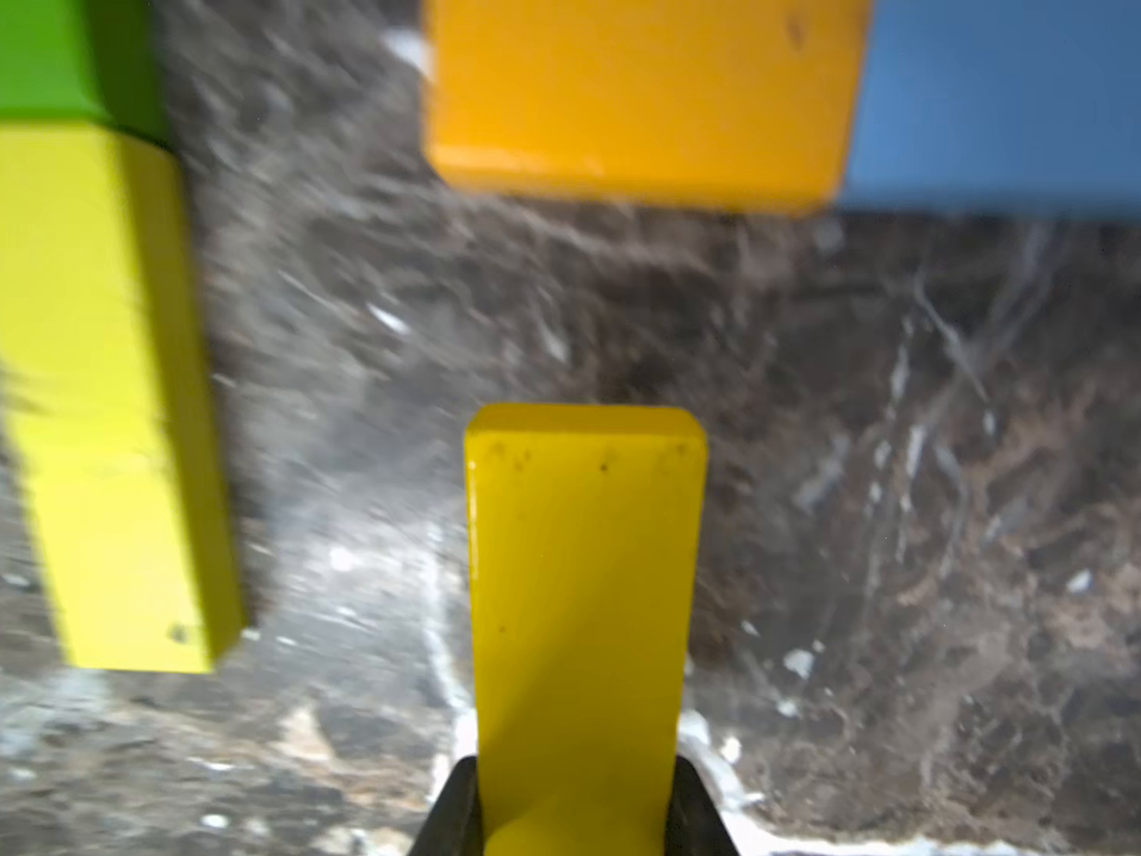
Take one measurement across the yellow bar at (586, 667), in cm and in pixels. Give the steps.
True size ≈ 2.9 cm
Edges: (475, 667), (682, 667)
Size in the image = 682 - 475 = 207 px
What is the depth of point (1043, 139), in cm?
7.2
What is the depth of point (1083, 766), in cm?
11.4
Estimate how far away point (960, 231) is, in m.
0.088
